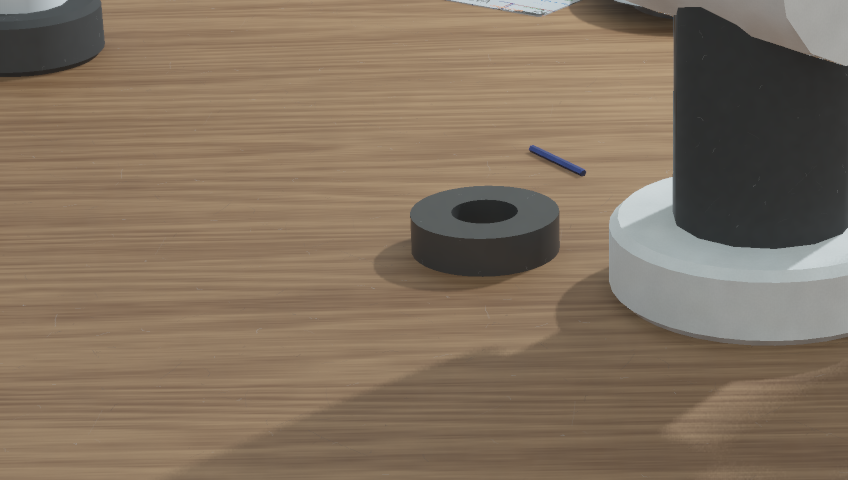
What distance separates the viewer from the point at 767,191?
98.0 centimetres

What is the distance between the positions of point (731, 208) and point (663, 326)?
60 millimetres

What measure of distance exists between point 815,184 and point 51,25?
1.856 feet

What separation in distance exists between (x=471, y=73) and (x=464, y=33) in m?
0.09

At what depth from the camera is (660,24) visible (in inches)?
56.71

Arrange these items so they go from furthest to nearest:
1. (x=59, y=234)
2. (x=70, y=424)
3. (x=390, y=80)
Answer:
(x=390, y=80)
(x=59, y=234)
(x=70, y=424)

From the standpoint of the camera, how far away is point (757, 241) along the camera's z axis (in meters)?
0.99

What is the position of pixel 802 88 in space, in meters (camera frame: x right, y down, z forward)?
(0.160, -0.064, 0.964)

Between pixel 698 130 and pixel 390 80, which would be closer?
pixel 698 130

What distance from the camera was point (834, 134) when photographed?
38.59 inches

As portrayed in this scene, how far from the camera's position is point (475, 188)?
1.12 m

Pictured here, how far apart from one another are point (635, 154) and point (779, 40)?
0.28m

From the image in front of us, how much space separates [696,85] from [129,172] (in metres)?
0.36

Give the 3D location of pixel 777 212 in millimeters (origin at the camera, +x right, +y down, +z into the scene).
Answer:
(153, -12, 982)

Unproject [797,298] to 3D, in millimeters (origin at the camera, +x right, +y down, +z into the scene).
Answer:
(159, 25, 967)

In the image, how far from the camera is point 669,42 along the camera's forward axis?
1403 millimetres

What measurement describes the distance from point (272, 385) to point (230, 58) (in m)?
0.48

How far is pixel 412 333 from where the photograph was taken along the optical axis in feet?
3.29

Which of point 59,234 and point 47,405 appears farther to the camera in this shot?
point 59,234

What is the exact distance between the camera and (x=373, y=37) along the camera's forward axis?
1.44m

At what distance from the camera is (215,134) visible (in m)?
1.27

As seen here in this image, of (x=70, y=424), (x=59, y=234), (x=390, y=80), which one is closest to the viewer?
(x=70, y=424)
